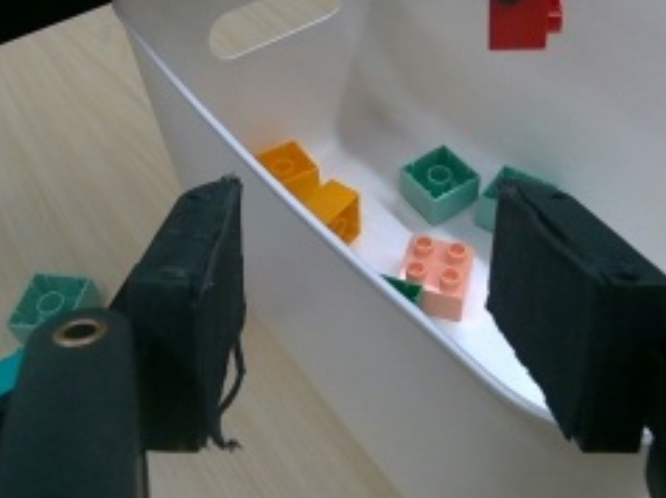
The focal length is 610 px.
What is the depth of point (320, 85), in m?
0.361
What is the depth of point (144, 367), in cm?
7.3
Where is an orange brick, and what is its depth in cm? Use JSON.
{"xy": [312, 183], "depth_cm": 33.3}
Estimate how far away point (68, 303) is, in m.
0.301
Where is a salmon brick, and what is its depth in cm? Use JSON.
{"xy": [440, 267], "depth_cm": 28.8}
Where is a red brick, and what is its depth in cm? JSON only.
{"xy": [530, 9], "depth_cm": 19.5}
